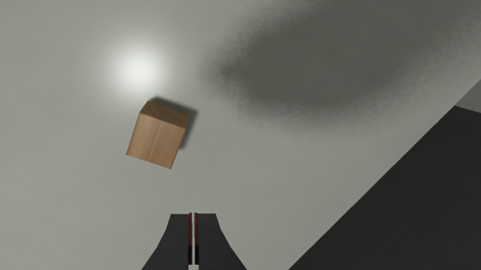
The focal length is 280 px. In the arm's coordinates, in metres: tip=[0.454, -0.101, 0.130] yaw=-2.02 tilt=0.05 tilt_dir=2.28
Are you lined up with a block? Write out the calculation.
Block: pixel (158, 135)
Going straight down, the gripper lands at: (195, 111)
Offset right in the image ≈ -0.024 m
Offset up in the image ≈ -0.006 m
Image right, in the arm's axes = (cos(yaw), sin(yaw)) = (cos(-2.02), sin(-2.02)) = (-0.434, -0.901)
Image up, in the arm's axes = (-sin(yaw), cos(yaw)) = (0.901, -0.434)
Move = offset right × image right + offset up × image up = -0.024 × (-0.434, -0.901) + (-0.006) × (0.901, -0.434) = (0.005, 0.024) m
Target = tip + move = (0.454, -0.101) + (0.005, 0.024) = (0.459, -0.077) m
Distance to move = √(0.005² + 0.024²) = 0.025 m
Lined up (within 0.02 m)? 0.025 ≥ 0.02, so no
